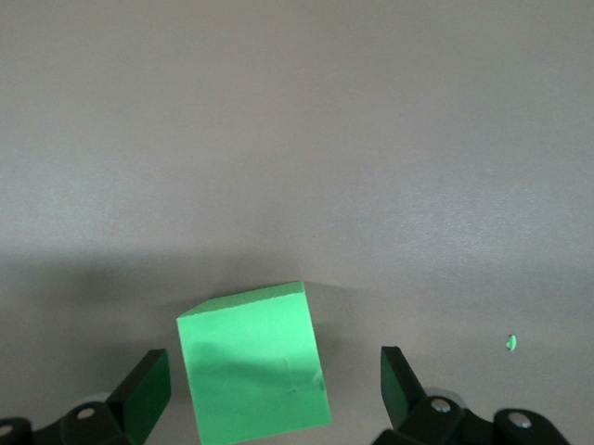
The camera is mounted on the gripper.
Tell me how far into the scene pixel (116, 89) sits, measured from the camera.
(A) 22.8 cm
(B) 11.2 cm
(A) 22.8 cm
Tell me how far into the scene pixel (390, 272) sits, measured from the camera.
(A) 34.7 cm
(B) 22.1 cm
(B) 22.1 cm
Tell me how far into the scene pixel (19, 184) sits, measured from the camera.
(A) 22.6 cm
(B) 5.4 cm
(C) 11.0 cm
(A) 22.6 cm
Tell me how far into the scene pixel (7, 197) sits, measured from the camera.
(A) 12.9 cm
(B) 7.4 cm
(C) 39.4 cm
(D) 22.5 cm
(D) 22.5 cm
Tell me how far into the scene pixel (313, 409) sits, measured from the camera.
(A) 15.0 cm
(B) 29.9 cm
(A) 15.0 cm
